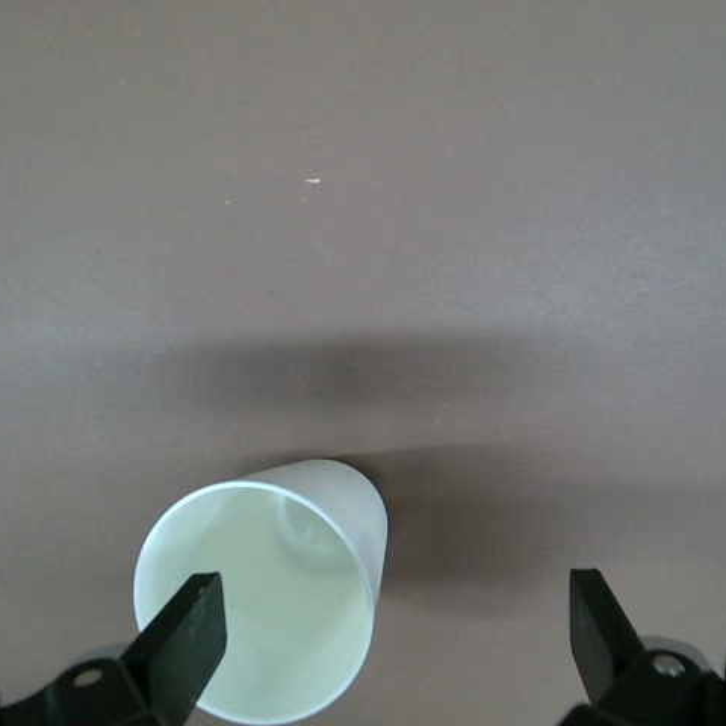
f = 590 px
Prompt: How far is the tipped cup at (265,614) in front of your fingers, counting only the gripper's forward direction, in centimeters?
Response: Depth-wise, along the approach, the tipped cup at (265,614) lies in front of the fingers by 4.6 cm.

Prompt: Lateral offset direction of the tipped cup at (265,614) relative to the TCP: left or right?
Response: To bring the tool in line with the tipped cup at (265,614), nudge it left.

